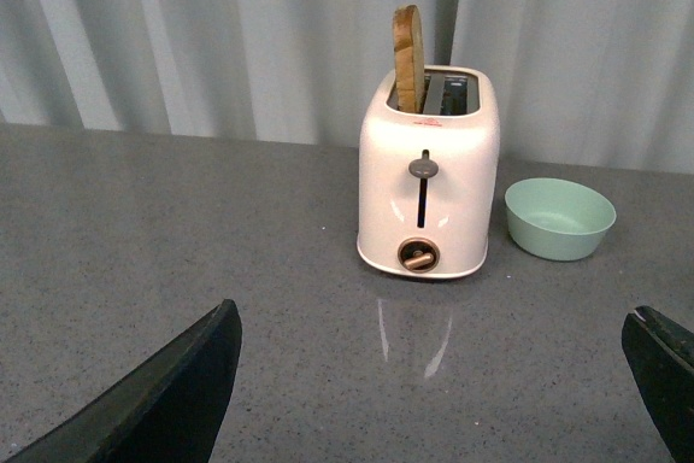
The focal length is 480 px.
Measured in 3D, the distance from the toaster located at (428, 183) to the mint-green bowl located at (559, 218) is 25.2 cm.
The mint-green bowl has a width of 11.4 cm.
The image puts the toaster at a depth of 41.1 cm.
